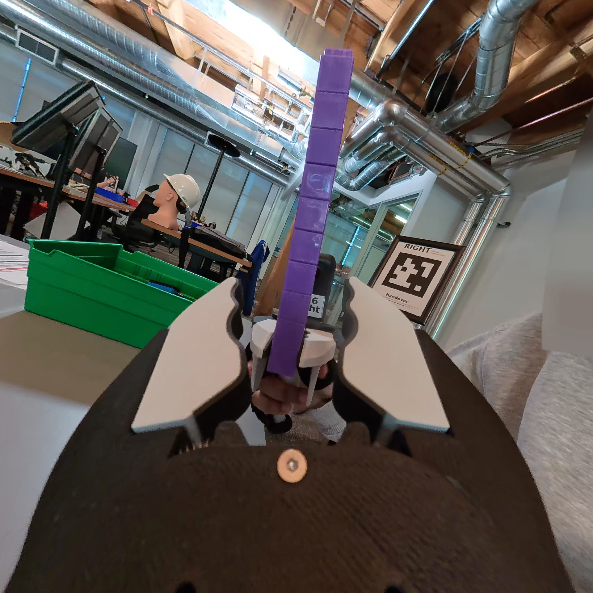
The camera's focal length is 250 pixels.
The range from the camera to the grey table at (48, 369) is 0.273 m.
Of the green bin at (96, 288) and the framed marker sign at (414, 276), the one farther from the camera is the framed marker sign.
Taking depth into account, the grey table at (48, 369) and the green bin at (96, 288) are 0.118 m apart.
